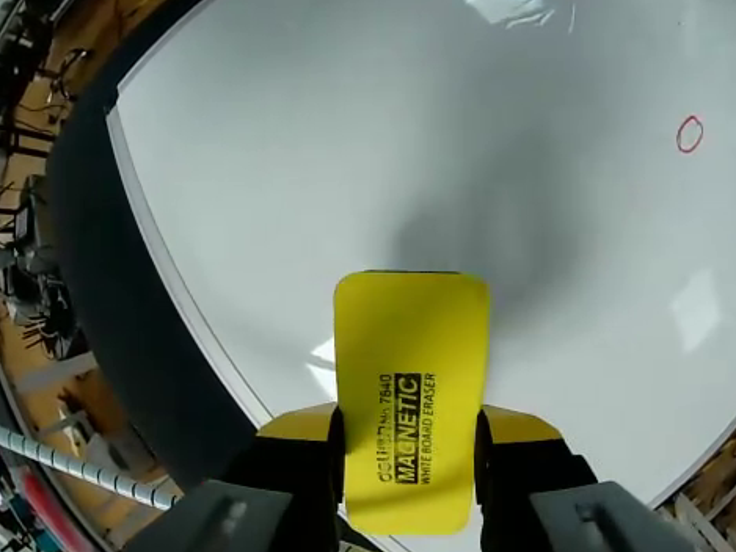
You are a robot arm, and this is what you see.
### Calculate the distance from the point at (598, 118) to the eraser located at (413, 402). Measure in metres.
About 0.187 m.

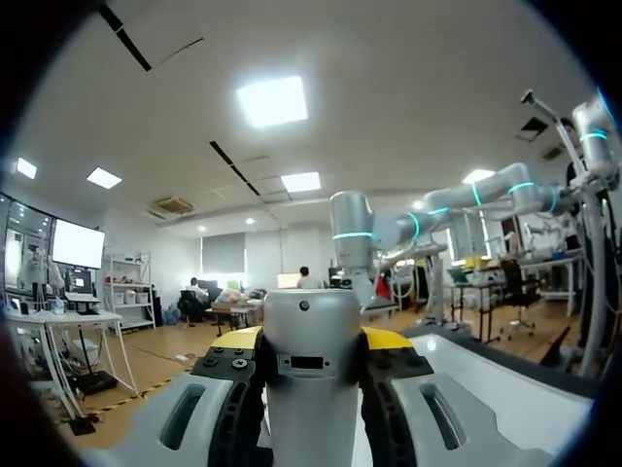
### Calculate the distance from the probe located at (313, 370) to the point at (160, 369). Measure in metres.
About 2.699 m.

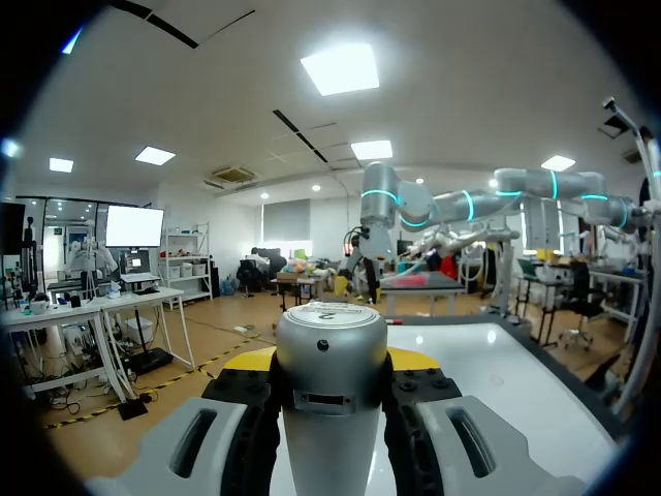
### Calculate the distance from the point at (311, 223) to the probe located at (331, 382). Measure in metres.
About 5.261 m.

